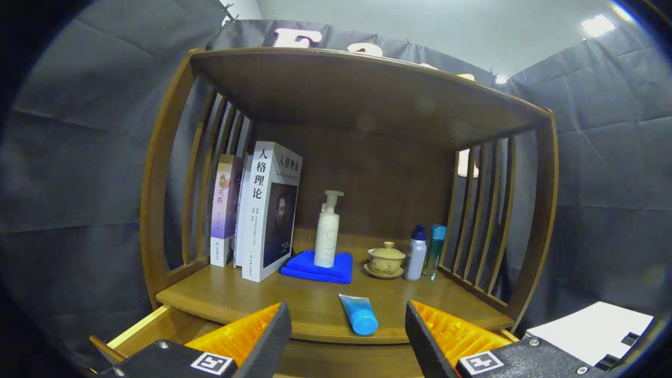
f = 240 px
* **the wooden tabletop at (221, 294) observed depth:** 30.1 centimetres.
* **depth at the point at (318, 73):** 30.9 centimetres.
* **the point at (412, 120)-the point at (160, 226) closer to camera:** The point at (160, 226).
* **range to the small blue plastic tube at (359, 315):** 25.0 centimetres.
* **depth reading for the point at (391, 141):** 60.9 centimetres.
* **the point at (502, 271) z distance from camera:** 96.4 centimetres.
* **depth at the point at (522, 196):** 96.9 centimetres.
